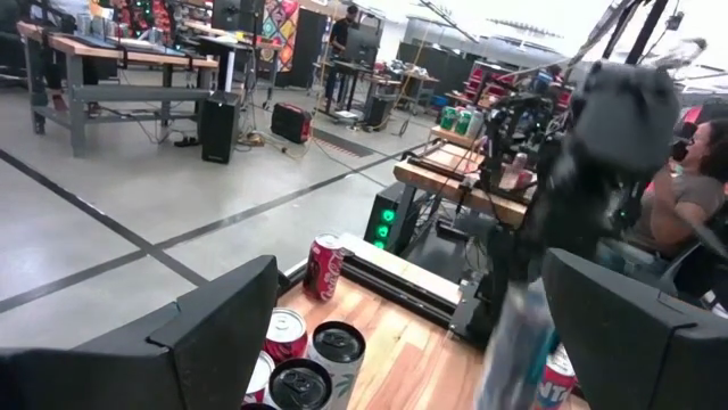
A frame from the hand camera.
> Relative to the hand, does the black-topped can at (299, 383) fall on the left or right?
Left.
> Determine the left-right offset of the silver can at (524, 336) from the fingertips. Answer in inches.
Right by 4.7 inches.
> how much do we shift the wrist sideways to center the fingers on the black lid at (339, 343)
Answer in inches.
Left by 1.5 inches.
> Robot self-check: advance 3 inches in gripper direction; still short of the silver can at (524, 336)?
Yes.
